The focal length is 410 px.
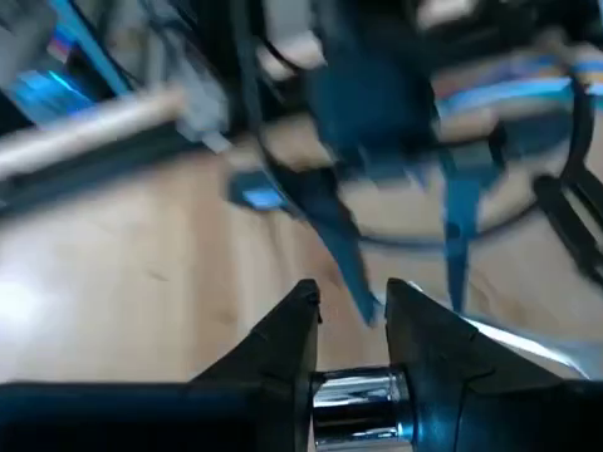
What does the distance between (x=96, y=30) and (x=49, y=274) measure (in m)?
1.53

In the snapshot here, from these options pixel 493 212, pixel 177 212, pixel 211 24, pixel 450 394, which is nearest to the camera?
pixel 450 394

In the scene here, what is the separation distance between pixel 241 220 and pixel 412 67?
0.852 ft

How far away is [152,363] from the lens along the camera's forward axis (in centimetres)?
32.1

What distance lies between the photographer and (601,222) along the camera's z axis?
0.28 meters

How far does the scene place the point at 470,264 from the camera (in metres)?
0.29

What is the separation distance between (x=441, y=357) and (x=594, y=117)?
38.3 centimetres

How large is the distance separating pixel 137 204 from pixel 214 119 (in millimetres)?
127

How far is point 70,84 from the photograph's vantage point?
1.62 metres

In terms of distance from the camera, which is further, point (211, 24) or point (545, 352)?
point (211, 24)

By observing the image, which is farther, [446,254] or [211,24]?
[211,24]

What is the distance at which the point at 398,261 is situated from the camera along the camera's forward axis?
31.4cm

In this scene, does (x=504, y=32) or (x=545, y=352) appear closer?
(x=545, y=352)

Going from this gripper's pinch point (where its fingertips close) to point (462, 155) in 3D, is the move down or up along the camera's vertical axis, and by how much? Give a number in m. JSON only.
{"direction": "up", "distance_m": 0.055}

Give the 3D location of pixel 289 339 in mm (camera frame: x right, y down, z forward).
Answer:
(-2, 20, 71)

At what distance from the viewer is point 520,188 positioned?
32.2 cm

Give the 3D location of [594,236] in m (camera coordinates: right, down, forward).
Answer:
(0.203, 0.007, 0.270)

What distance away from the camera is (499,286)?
277 mm

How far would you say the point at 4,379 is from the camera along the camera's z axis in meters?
0.35

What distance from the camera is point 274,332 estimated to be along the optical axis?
0.07 m

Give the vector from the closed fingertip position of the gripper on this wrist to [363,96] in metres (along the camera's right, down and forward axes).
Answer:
(0.012, -0.076, 0.066)

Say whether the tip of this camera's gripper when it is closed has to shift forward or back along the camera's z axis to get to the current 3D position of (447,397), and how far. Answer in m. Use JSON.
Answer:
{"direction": "back", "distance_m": 0.042}

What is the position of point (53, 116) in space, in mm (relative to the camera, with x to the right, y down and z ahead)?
(-1017, -451, 1709)

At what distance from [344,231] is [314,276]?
113 millimetres

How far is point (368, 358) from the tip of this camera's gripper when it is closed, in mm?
182

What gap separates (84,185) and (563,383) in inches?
21.14

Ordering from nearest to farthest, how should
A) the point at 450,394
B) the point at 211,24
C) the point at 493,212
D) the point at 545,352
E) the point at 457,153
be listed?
the point at 450,394 < the point at 457,153 < the point at 545,352 < the point at 493,212 < the point at 211,24
